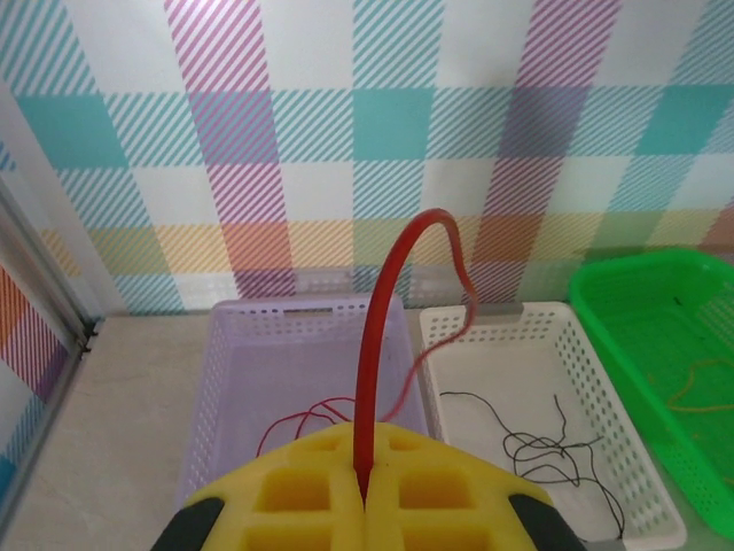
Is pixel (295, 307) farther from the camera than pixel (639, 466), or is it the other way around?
Pixel (295, 307) is the farther one.
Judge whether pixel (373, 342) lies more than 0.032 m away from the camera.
Yes
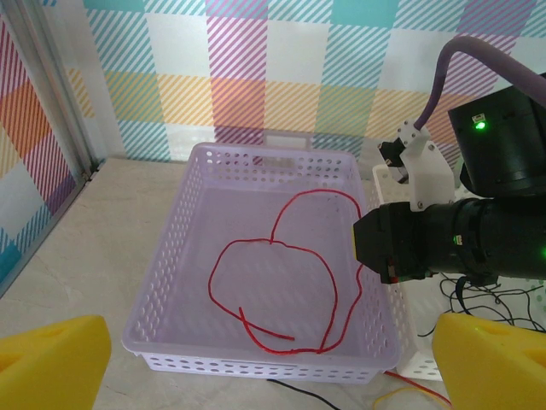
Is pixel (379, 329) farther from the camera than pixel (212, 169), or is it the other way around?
Pixel (212, 169) is the farther one.
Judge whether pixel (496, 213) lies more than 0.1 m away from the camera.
Yes
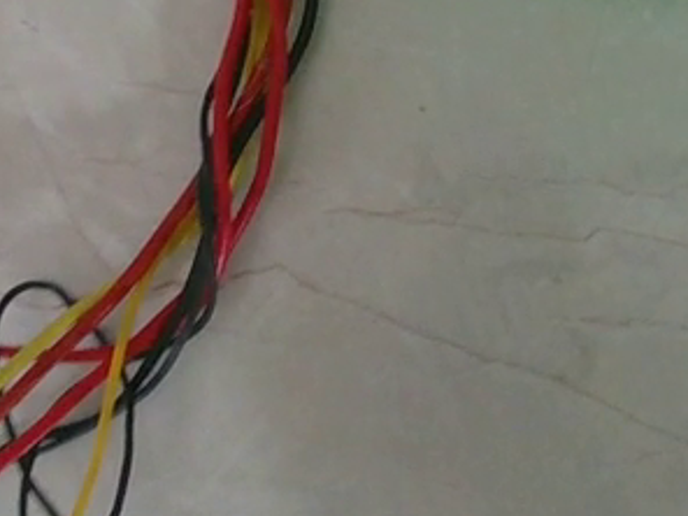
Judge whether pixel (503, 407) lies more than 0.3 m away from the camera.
No
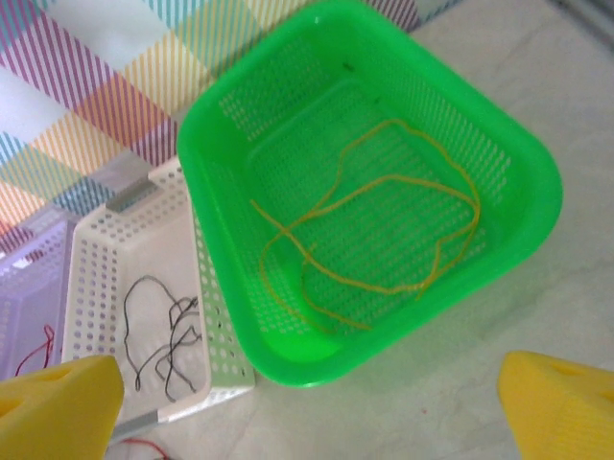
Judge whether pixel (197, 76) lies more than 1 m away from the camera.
No
